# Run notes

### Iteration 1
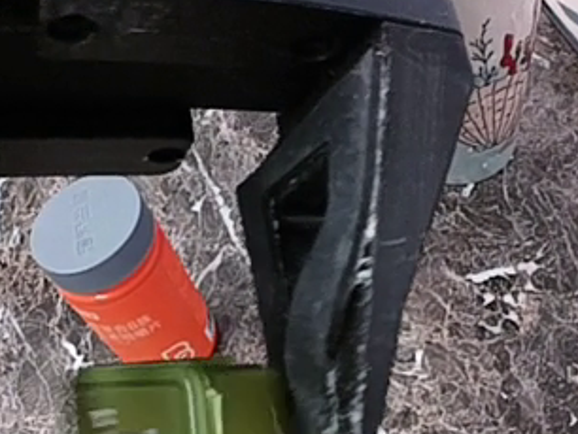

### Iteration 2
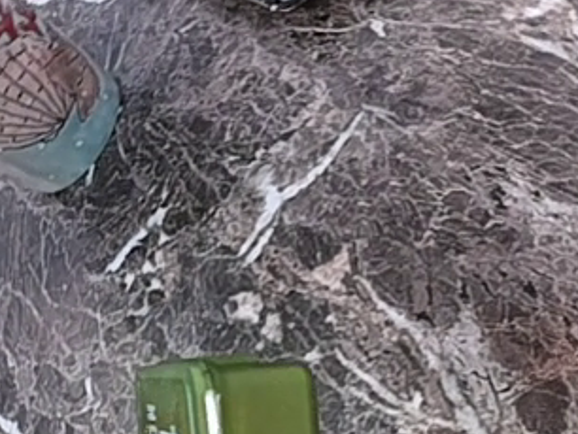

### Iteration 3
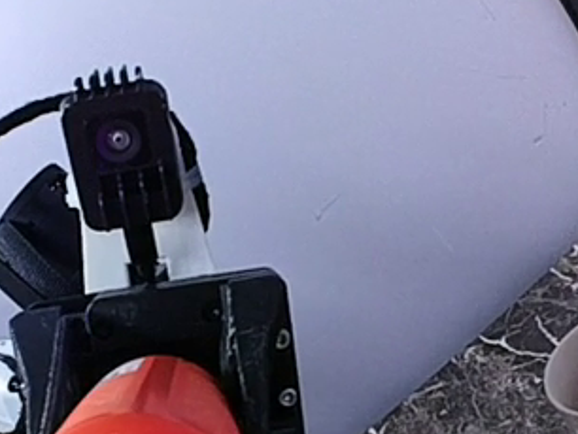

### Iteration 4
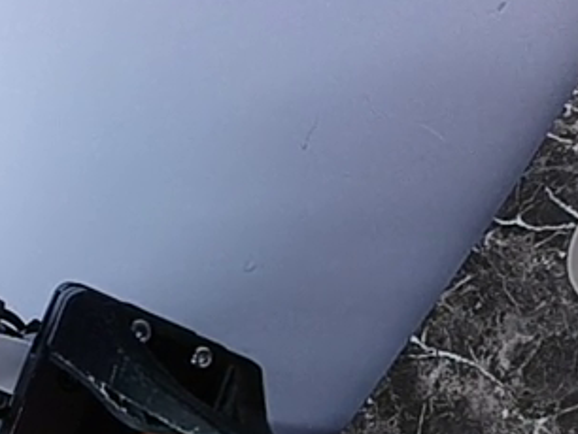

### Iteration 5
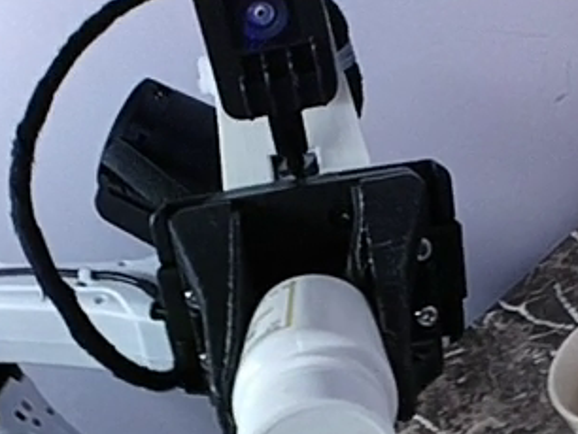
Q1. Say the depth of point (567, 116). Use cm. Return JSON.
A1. {"answer_cm": 72.3}

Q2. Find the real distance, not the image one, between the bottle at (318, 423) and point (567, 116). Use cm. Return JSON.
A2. {"answer_cm": 72.1}

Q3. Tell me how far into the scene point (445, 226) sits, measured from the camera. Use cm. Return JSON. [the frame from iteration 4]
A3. {"answer_cm": 73.5}

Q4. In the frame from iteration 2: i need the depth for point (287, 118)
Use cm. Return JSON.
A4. {"answer_cm": 25.7}

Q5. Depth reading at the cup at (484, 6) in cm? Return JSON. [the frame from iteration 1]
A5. {"answer_cm": 26.0}

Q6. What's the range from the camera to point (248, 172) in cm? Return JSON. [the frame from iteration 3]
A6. {"answer_cm": 66.5}

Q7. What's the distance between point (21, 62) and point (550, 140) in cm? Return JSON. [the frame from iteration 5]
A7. {"answer_cm": 58.8}

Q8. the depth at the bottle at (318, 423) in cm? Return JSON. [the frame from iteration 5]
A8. {"answer_cm": 10.1}

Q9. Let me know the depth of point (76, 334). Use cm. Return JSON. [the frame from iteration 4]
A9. {"answer_cm": 16.7}

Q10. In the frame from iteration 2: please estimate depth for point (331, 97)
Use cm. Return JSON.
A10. {"answer_cm": 25.0}

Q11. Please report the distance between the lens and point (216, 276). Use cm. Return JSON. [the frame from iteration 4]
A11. {"answer_cm": 67.1}

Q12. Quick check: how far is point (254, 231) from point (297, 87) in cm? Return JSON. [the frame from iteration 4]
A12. {"answer_cm": 15.6}

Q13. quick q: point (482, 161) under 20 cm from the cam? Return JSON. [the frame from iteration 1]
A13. {"answer": false}

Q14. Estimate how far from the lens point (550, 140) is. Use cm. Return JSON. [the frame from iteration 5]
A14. {"answer_cm": 72.6}

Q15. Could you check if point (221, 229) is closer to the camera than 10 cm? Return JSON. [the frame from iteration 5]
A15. {"answer": false}

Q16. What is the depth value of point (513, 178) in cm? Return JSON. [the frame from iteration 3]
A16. {"answer_cm": 74.5}

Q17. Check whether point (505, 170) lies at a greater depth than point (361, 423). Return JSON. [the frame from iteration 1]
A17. {"answer": true}

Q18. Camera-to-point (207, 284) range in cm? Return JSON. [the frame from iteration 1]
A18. {"answer_cm": 35.5}

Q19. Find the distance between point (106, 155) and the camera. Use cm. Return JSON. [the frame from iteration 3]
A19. {"answer_cm": 20.5}

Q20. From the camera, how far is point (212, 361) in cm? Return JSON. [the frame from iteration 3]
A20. {"answer_cm": 22.0}

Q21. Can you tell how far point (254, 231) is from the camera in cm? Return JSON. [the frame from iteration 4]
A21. {"answer_cm": 67.4}

